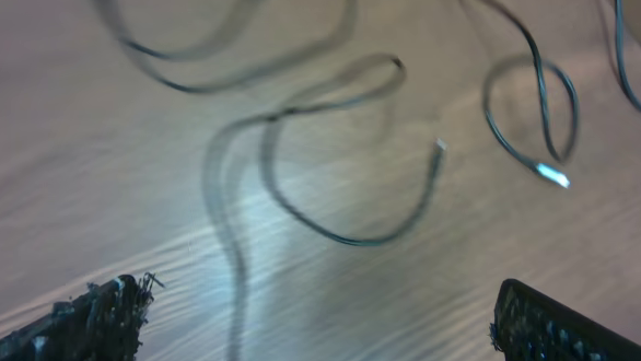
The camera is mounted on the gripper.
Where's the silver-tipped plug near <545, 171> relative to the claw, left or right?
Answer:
Right.
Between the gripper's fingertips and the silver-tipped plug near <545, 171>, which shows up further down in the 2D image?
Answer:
The gripper's fingertips.
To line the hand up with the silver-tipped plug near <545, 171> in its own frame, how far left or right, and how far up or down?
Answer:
Right 21.5 cm, then down 7.8 cm.
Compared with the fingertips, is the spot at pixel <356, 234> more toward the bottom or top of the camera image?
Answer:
Top.
